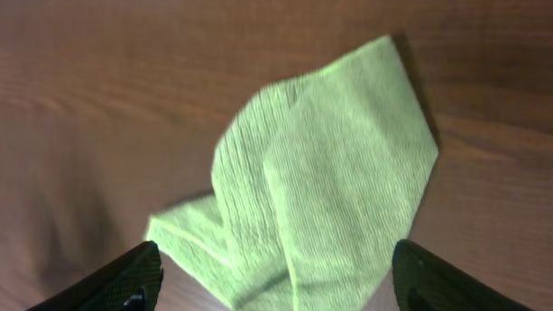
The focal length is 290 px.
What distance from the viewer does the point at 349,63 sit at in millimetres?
229

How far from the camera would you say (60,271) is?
1.128 ft

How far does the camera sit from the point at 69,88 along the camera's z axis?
346mm

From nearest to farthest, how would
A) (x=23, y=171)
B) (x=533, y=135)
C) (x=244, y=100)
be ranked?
1. (x=533, y=135)
2. (x=244, y=100)
3. (x=23, y=171)

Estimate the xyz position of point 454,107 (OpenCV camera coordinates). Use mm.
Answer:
(126, -34, 208)

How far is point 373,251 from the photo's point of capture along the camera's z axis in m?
0.221

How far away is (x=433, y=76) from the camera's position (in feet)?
0.697

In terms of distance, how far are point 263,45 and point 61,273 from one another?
35.3 centimetres

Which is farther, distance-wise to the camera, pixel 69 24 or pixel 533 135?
pixel 69 24

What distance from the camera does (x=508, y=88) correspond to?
0.197 metres

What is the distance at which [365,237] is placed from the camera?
0.222 meters

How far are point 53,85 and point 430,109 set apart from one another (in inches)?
16.47

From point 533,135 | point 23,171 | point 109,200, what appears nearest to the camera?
point 533,135

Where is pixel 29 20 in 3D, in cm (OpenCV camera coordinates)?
(-32.5, -17.8, 37.7)

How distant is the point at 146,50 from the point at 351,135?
232mm

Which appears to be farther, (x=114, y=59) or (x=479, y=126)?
(x=114, y=59)

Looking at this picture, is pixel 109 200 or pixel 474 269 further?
pixel 109 200

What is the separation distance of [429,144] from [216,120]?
180mm

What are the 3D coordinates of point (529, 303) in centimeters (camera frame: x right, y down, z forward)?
(16.3, 9.6, 19.0)

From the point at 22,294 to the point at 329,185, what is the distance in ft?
1.388

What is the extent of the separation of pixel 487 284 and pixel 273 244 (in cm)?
15.5

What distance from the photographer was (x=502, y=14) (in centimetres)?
19.9

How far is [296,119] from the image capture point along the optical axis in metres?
0.237
